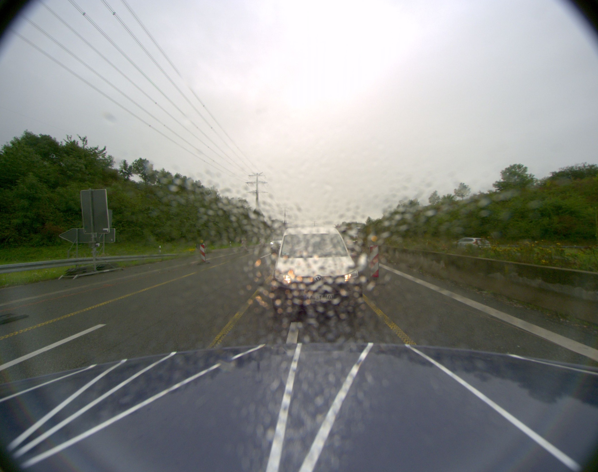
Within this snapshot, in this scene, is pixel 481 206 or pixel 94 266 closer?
pixel 94 266

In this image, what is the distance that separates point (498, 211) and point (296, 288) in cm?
5665

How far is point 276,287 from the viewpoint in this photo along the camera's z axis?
3.98 m

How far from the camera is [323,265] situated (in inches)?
175

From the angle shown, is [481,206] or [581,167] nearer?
[481,206]

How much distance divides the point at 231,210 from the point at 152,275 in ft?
162

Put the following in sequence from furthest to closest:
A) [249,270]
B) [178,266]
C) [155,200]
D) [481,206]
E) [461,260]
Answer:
[481,206]
[155,200]
[178,266]
[249,270]
[461,260]

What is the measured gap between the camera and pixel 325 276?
151 inches

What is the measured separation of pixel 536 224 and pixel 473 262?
48.3 m

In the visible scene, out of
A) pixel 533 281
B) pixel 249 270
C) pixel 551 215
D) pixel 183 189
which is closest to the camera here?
pixel 533 281

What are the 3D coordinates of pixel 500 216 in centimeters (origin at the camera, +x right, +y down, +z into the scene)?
(4089, -452, 4280)

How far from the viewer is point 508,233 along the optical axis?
40.2 meters

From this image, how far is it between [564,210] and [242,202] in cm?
8124

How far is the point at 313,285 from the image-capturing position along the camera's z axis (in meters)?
3.64

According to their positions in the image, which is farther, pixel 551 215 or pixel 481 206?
pixel 481 206

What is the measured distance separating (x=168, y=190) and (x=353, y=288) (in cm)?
4906

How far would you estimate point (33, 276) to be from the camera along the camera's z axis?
29.5 ft

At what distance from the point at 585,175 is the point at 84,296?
3708 inches

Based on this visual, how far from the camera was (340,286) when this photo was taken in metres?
3.66

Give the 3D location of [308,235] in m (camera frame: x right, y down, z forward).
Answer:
(0.22, -0.06, 5.49)

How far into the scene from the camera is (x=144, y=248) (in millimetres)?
26788

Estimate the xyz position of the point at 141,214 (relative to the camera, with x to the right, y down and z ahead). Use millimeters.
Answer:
(-21613, -3187, 28645)

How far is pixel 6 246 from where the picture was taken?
19.5 meters
